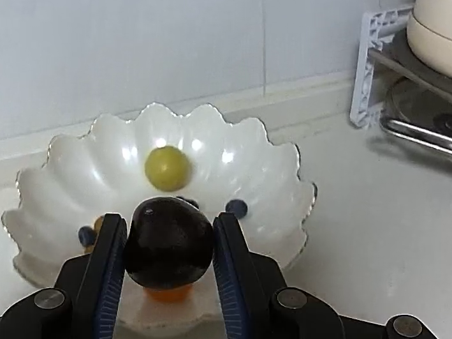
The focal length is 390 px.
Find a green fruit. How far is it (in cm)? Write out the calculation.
Position in the image: (168, 168)
Edges: (145, 168), (192, 168)
Apparent size = 192 - 145 = 47 px
Physical size ≈ 5.1 cm
Distance from the camera = focal length * physical size / apparent size = 390 * 5.1 / 47 = 42.3 cm
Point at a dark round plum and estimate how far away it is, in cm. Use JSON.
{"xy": [168, 251], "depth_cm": 10.8}
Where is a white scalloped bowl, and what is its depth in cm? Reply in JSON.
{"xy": [94, 173], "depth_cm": 44.1}
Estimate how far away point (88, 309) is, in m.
0.07
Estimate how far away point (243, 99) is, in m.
0.51
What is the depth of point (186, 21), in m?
0.44
